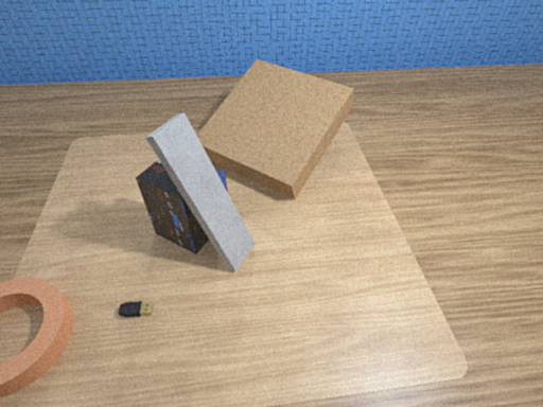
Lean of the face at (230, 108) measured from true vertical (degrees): 70
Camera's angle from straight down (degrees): 43
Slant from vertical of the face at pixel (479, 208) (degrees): 90
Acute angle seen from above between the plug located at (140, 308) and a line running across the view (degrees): 4
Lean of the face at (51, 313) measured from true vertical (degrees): 90
